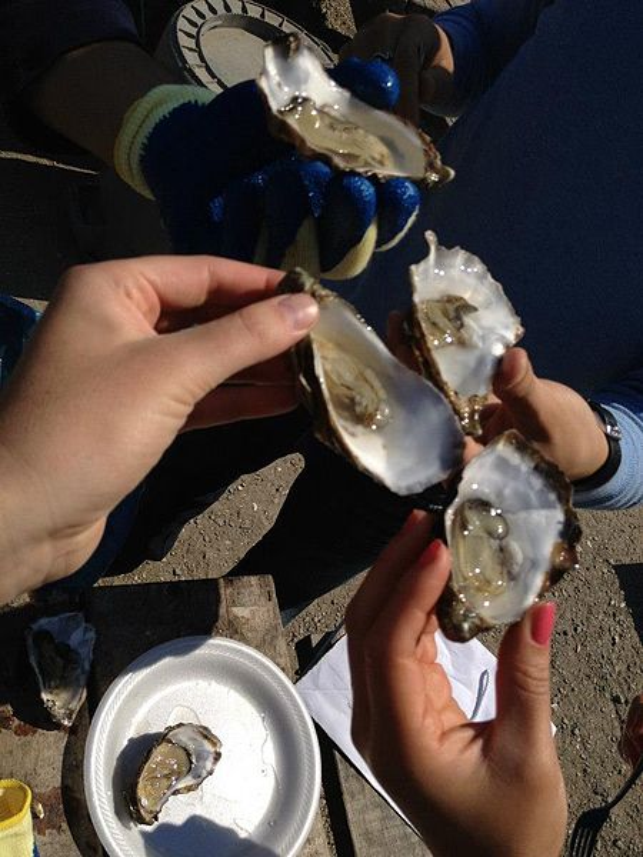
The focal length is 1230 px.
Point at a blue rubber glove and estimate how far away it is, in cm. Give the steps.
Pixel: (260, 179)
Edges: (117, 142), (412, 219)
Apparent size = √((412 − 117)² + (219 − 142)²) = 305 px
Real size ≈ 17.0 cm
Distance from the camera = focal length × real size / apparent size = 1230 × 17.0 / 305 = 68.6 cm
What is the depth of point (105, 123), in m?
0.728
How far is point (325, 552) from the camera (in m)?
0.831
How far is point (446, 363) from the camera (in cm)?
70.3
